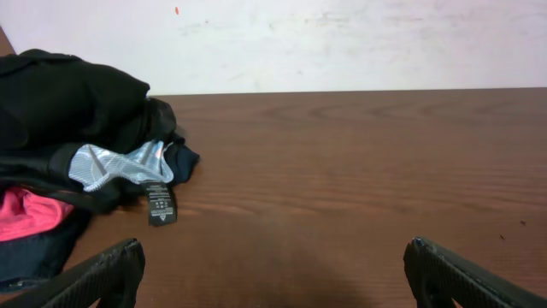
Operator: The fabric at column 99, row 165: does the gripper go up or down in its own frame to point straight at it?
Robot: down
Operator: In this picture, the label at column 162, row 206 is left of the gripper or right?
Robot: left
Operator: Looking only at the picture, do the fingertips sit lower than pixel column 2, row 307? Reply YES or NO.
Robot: NO
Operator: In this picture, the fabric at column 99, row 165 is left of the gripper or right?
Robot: left
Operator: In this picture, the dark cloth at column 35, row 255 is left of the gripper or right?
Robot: left
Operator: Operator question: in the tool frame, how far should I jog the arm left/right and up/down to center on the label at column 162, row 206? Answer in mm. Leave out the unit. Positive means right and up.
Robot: (-123, -112)
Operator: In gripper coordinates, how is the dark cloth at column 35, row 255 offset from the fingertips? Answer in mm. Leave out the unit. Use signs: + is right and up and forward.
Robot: (-218, -121, 113)
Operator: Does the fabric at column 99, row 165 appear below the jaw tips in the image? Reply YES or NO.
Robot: NO
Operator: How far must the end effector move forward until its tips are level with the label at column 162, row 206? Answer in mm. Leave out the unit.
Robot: 175
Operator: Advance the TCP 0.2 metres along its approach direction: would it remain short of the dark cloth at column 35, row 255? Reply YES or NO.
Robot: NO
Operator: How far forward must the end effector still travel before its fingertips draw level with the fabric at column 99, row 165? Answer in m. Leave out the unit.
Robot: 0.174
